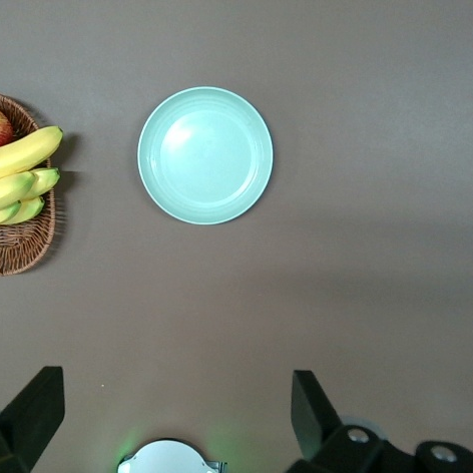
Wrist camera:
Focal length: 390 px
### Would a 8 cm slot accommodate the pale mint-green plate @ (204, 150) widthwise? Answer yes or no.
no

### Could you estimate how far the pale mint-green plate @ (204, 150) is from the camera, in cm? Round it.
59 cm

